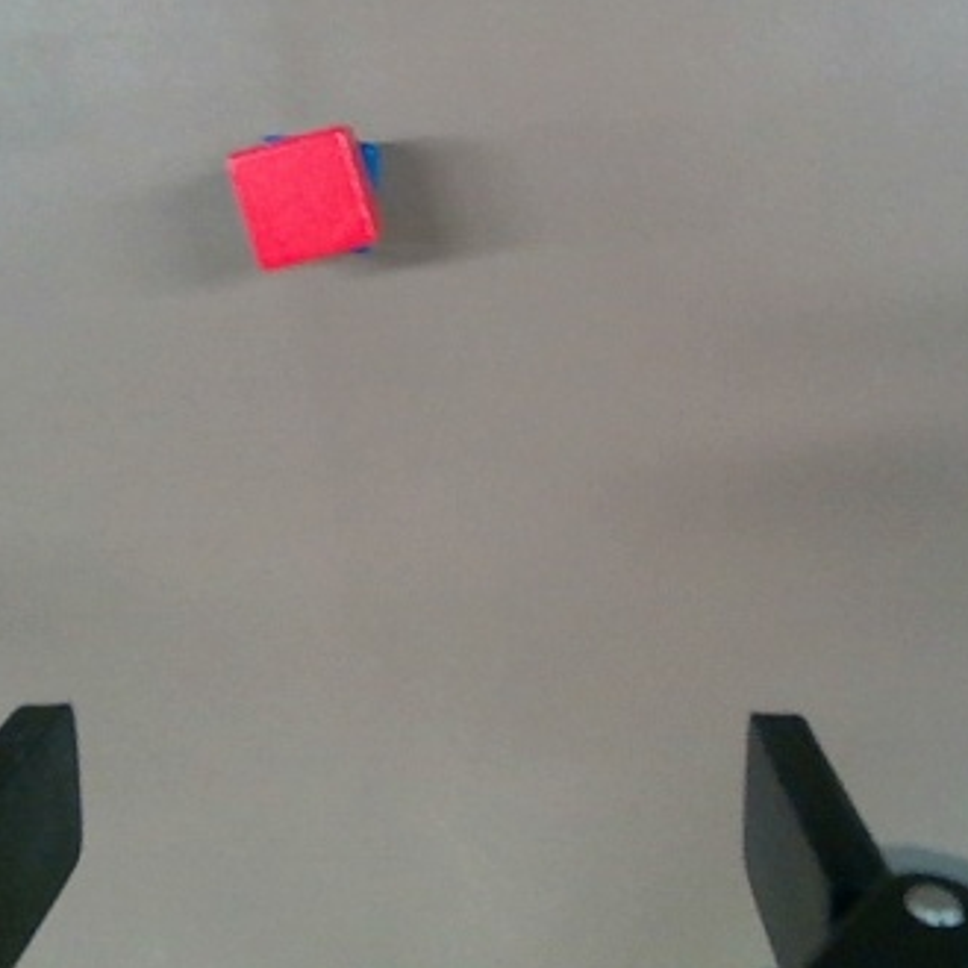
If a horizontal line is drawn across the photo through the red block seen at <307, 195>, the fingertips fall below it.
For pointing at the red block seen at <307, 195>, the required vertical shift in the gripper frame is up.
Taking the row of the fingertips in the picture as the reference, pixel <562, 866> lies below it.
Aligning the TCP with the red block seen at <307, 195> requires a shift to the left.
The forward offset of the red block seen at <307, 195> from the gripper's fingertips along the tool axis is 0.316 m.
